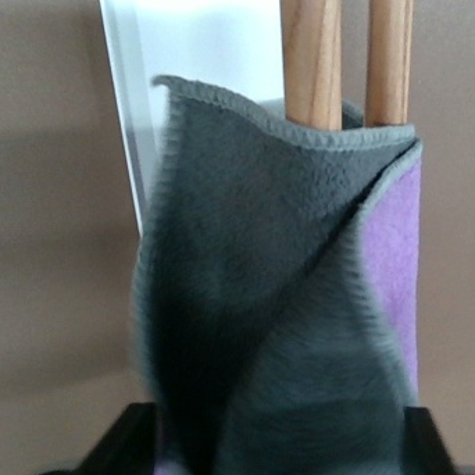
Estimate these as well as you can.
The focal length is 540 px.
<question>How would you describe where the towel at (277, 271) is, relative to the fingers, on all three gripper axes?
A: left 0 cm / down 5 cm / back 0 cm
B: left 0 cm / up 5 cm / back 0 cm</question>
<answer>B</answer>
